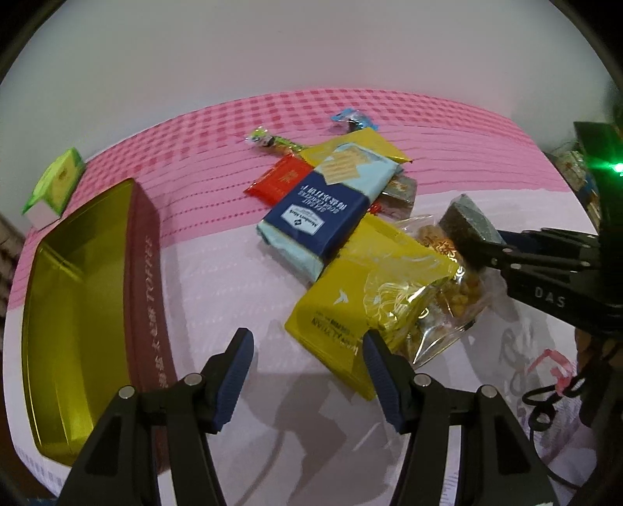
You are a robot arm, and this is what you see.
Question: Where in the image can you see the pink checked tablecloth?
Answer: (x=447, y=129)

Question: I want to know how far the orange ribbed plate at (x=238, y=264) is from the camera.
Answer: not in the image

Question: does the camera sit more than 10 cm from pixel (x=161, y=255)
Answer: yes

